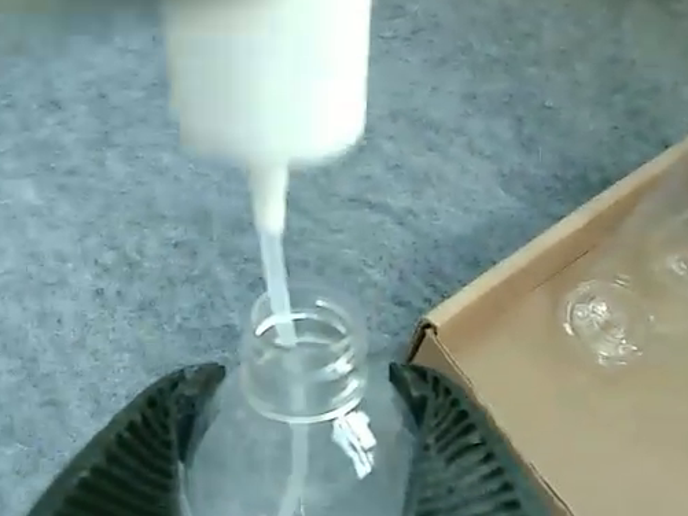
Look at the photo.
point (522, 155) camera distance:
28.1 centimetres
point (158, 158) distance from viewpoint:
26.0 centimetres
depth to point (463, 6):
33.0 centimetres
